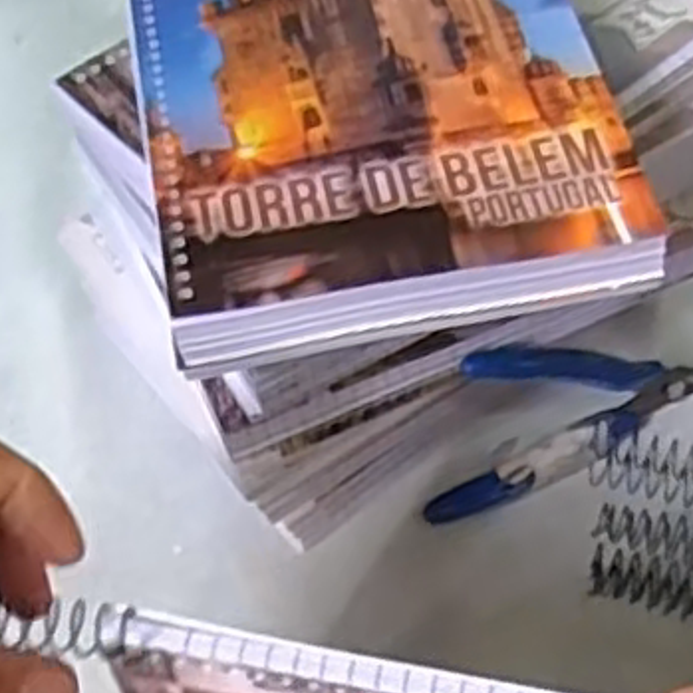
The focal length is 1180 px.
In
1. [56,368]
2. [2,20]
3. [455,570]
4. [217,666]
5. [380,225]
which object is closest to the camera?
[217,666]

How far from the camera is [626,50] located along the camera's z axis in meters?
0.413

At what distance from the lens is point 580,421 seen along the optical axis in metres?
0.442

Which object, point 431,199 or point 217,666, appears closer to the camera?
point 217,666

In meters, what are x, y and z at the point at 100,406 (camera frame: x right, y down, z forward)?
(-0.101, 0.025, 0.487)

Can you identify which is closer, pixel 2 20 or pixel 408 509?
pixel 408 509

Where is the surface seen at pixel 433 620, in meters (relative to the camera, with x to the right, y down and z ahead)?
(0.031, 0.098, 0.419)

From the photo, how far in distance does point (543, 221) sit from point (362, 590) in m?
0.154

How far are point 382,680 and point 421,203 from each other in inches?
5.83

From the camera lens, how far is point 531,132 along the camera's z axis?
0.364 m

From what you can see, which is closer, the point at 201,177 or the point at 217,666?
the point at 217,666

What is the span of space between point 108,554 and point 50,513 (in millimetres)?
168

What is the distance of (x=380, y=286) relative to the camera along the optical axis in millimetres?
335

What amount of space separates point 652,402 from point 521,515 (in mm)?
68

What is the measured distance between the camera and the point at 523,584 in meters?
0.424

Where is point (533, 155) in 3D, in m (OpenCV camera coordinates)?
(0.057, -0.058, 0.359)

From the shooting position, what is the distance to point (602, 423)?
0.441 metres

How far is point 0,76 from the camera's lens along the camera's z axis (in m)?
0.593

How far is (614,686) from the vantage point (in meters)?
0.409

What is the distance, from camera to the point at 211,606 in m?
0.421

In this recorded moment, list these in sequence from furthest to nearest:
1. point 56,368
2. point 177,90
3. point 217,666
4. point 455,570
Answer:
1. point 56,368
2. point 455,570
3. point 177,90
4. point 217,666

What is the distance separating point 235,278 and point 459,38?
12.1cm

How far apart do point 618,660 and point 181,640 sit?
0.658 feet
